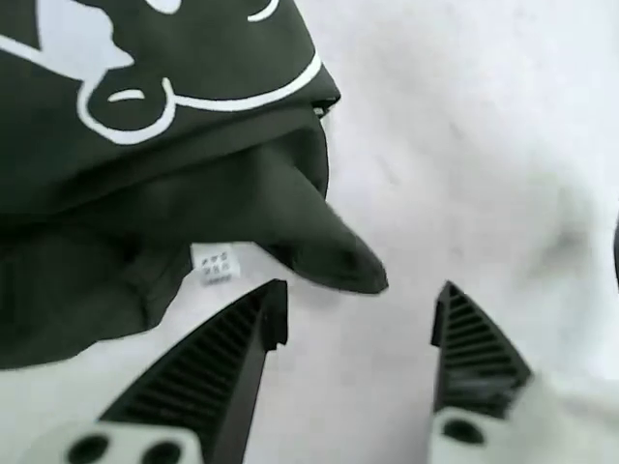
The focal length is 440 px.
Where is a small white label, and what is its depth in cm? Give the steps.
Location: (216, 261)
Edges: (194, 265), (235, 257)
Apparent size = √((235 − 194)² + (265 − 257)²) = 42 px
Actual size ≈ 1.9 cm
Depth = focal length × actual size / apparent size = 440 × 1.9 / 42 = 19.9 cm
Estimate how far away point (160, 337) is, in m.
0.199
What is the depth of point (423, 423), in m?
0.222
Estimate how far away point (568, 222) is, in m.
0.217
